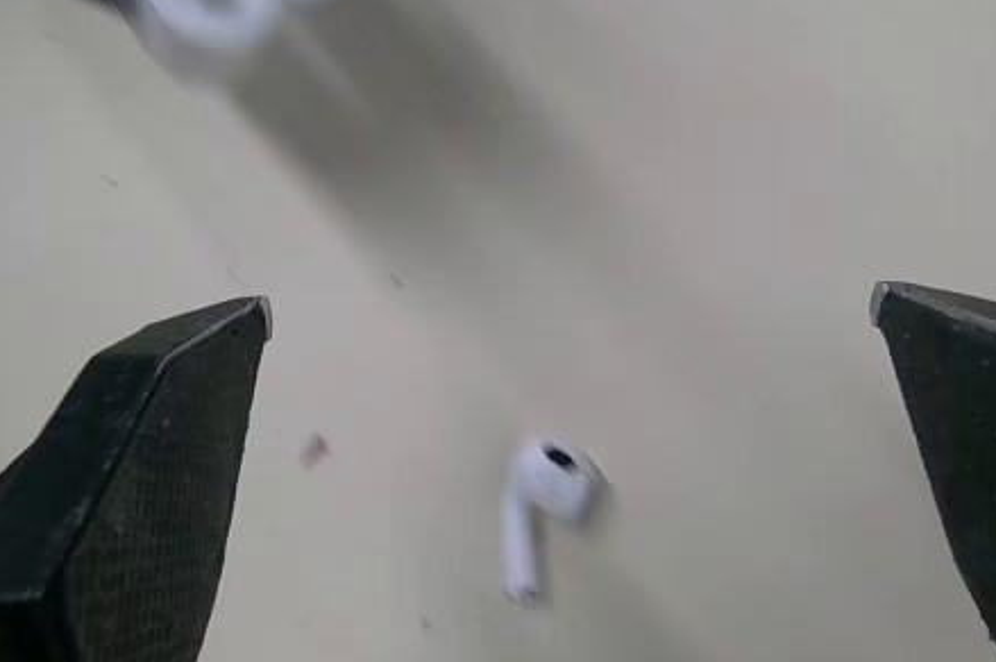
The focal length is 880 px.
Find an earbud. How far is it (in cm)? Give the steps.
Location: (556, 484)
Edge pixels: (506, 577), (570, 448)
Span in pixels = sqrt((570 - 506)^2 + (577 - 448)^2) = 144 px
Real span ≈ 2.7 cm
Distance = focal length * real span / span in pixels = 880 * 2.7 / 144 = 16.5 cm
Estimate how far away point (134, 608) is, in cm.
6.6
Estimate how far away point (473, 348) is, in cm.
18.4
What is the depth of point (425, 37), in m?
0.223
